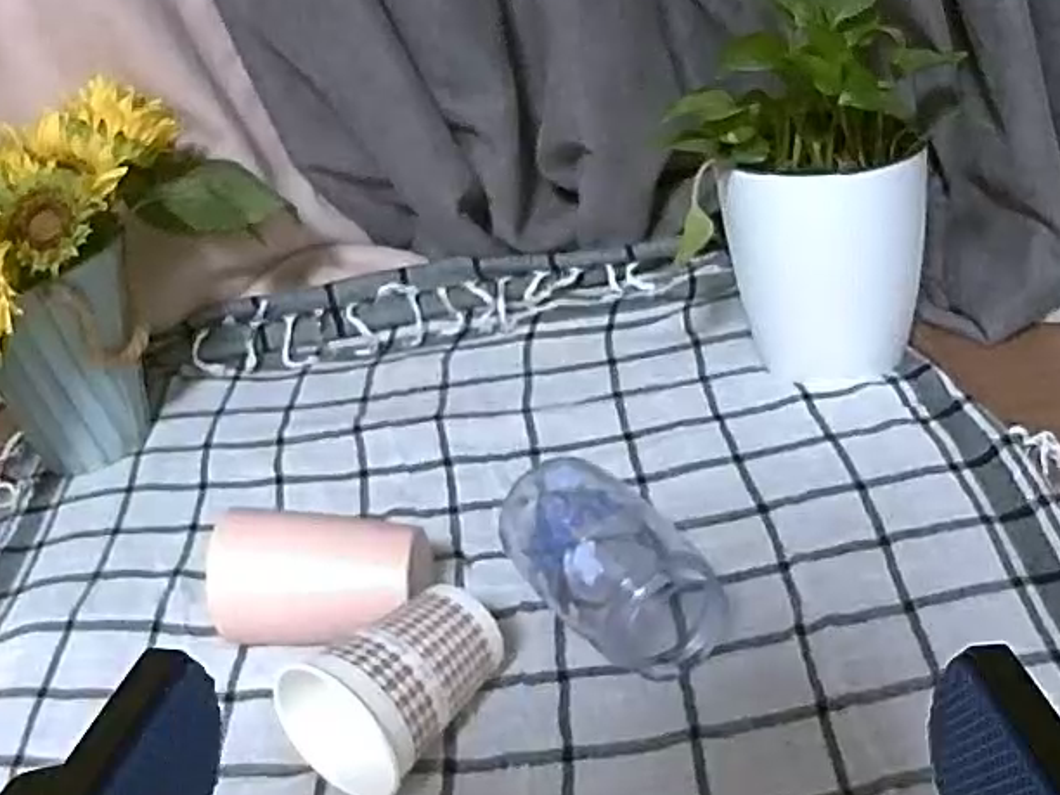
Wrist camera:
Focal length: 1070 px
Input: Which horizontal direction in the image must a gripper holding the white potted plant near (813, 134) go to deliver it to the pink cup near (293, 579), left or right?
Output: left
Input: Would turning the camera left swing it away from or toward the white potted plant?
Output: away from
